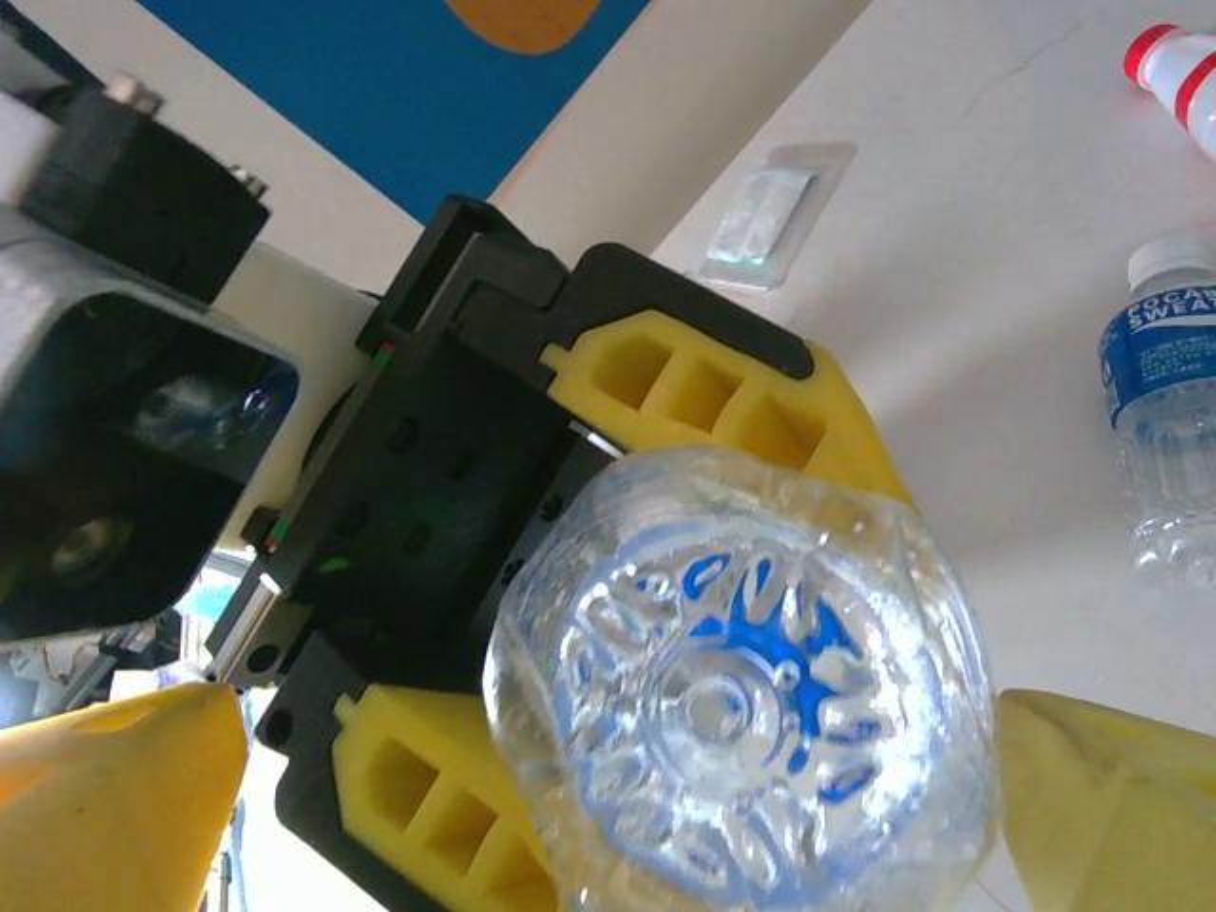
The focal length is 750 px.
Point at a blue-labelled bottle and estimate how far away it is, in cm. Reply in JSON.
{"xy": [1159, 346], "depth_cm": 30.8}
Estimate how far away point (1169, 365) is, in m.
0.302
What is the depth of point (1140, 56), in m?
0.414
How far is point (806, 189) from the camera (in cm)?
58.0
